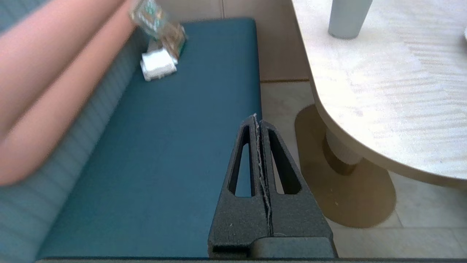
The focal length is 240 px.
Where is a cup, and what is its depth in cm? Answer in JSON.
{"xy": [349, 10], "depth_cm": 43.4}
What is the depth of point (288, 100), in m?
1.461
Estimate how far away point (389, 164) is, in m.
0.288
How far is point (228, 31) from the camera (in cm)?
115.6
